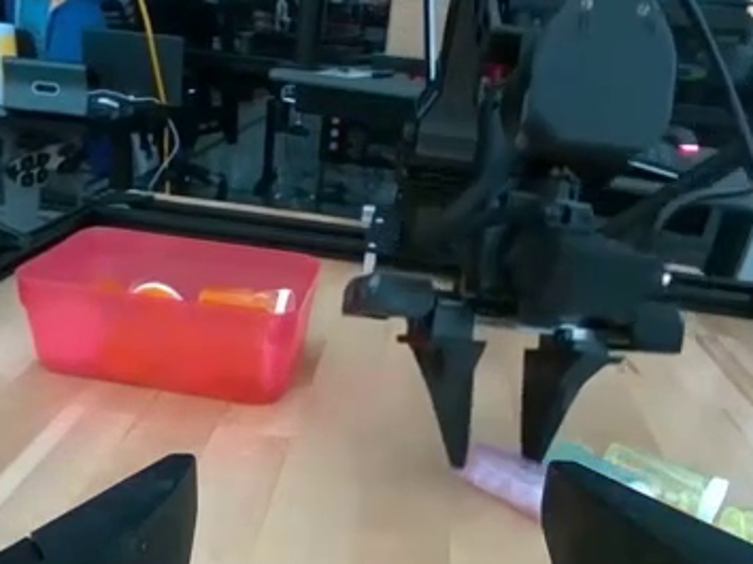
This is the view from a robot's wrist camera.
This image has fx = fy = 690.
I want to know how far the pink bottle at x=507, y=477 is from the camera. 0.377 metres.
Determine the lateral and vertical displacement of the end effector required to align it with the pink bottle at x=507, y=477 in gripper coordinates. Right by 0.097 metres and down by 0.127 metres.
